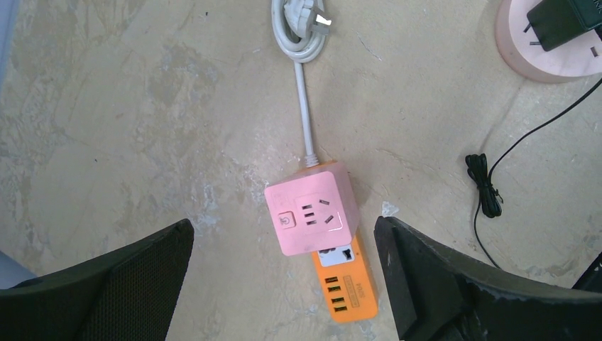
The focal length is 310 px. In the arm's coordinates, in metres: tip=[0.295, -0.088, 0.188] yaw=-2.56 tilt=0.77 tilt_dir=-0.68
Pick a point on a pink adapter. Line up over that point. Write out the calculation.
Pink adapter: at (312, 206)
Where the gripper would land: (325, 193)
Gap right in the image ~ -0.010 m
Gap up in the image ~ -0.010 m
Image right, in the arm's axes = (cos(yaw), sin(yaw)) = (cos(-2.56), sin(-2.56)) = (-0.836, -0.549)
Image up, in the arm's axes = (-sin(yaw), cos(yaw)) = (0.549, -0.836)
Move = gap right * image right + gap up * image up = -0.010 * (-0.836, -0.549) + (-0.010) * (0.549, -0.836) = (0.003, 0.014) m
Goal = tip + move = (0.295, -0.088) + (0.003, 0.014) = (0.298, -0.074) m
Distance to move = sqrt(0.003**2 + 0.014**2) = 0.014 m
Lined up before the move (within 0.02 m)? 0.014 < 0.02, so yes
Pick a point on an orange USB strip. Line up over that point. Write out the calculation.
Orange USB strip: at (341, 266)
Where the gripper would land: (325, 193)
Gap right in the image ~ 0.004 m
Gap up in the image ~ -0.083 m
Image right, in the arm's axes = (cos(yaw), sin(yaw)) = (cos(-2.56), sin(-2.56)) = (-0.836, -0.549)
Image up, in the arm's axes = (-sin(yaw), cos(yaw)) = (0.549, -0.836)
Move = gap right * image right + gap up * image up = 0.004 * (-0.836, -0.549) + (-0.083) * (0.549, -0.836) = (-0.049, 0.067) m
Goal = tip + move = (0.295, -0.088) + (-0.049, 0.067) = (0.246, -0.021) m
Distance to move = sqrt((-0.049)**2 + 0.067**2) = 0.083 m
Lined up before the move (within 0.02 m)? 0.083 >= 0.02, so no
